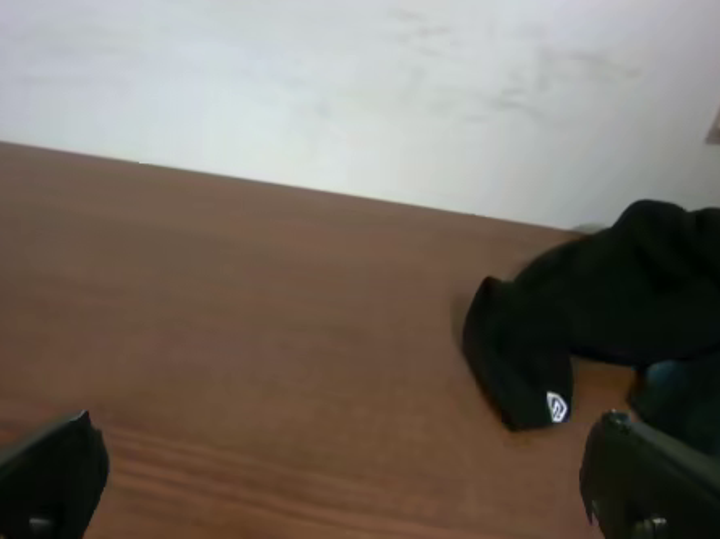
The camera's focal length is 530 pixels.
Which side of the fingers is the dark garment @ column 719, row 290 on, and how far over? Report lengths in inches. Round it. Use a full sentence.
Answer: With respect to the gripper tips, the lateral displacement of the dark garment @ column 719, row 290 is 11 in to the right.
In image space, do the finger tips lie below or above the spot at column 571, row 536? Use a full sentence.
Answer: The finger tips appear above the spot at column 571, row 536 in the picture.
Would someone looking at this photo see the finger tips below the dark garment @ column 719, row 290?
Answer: Yes.
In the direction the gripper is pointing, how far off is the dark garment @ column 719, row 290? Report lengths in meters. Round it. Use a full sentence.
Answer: Looking down the gripper's axis, the fingertips are behind the dark garment @ column 719, row 290 by 0.27 m.
